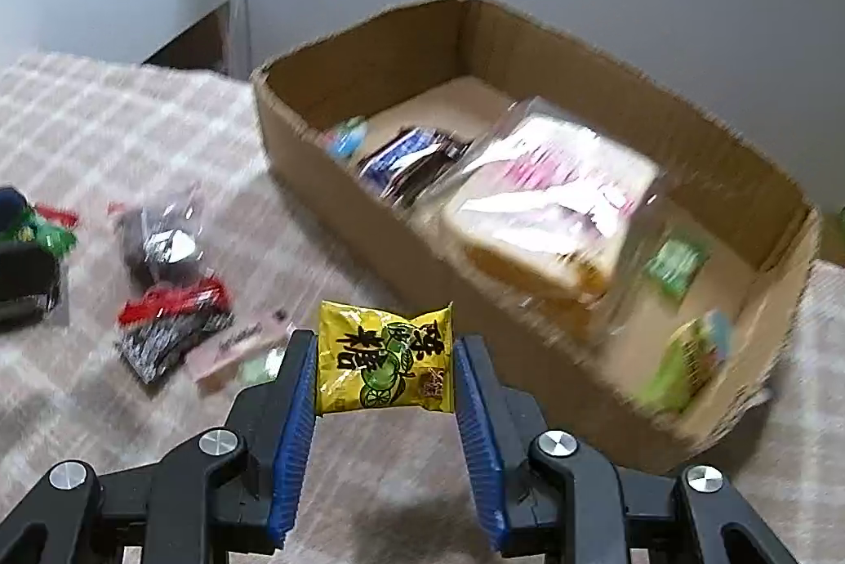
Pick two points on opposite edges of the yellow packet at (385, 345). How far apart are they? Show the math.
Actual size ≈ 2.3 cm
Edge pixels: (385, 312), (385, 406)
Size in pixels = 406 − 312 = 94 px
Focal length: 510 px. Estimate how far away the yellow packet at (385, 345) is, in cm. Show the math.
Distance = focal length × actual size ÷ size in pixels = 510 × 2.3 ÷ 94 = 12.5 cm
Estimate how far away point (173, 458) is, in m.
0.072
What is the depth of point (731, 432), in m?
0.169
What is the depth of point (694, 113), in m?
0.225
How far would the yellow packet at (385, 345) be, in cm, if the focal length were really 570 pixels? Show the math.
Distance = focal length × actual size ÷ size in pixels = 570 × 2.3 ÷ 94 = 13.9 cm
